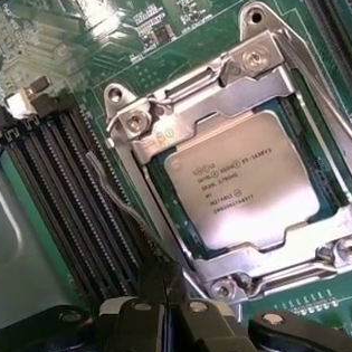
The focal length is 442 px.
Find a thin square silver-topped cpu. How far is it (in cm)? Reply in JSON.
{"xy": [246, 182], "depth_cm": 14.8}
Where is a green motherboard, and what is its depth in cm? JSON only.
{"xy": [39, 39], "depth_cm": 17.2}
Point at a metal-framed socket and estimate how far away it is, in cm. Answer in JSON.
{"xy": [139, 121], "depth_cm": 15.9}
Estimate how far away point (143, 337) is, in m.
0.092
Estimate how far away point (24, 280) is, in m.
0.180
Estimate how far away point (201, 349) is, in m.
0.088
